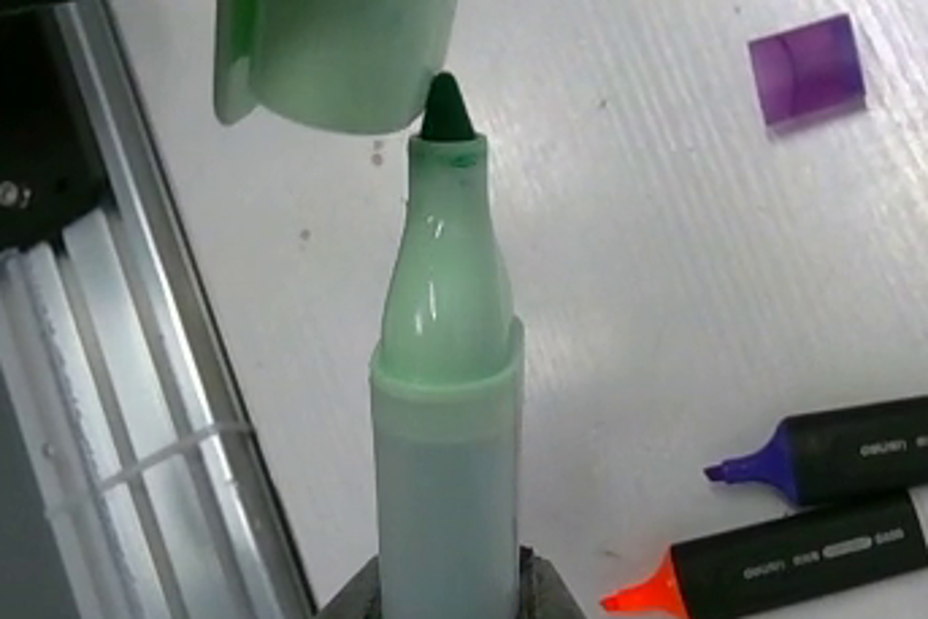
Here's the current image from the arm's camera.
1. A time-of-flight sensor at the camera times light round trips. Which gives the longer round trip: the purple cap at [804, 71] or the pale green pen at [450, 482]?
The purple cap
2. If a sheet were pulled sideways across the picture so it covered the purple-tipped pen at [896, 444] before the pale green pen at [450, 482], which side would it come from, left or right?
Right
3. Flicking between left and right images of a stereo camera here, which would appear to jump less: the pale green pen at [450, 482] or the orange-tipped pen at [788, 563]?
The orange-tipped pen
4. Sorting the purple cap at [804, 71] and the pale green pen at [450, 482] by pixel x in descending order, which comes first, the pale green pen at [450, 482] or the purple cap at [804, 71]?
The purple cap
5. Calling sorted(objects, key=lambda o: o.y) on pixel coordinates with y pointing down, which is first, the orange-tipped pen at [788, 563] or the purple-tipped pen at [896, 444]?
The purple-tipped pen
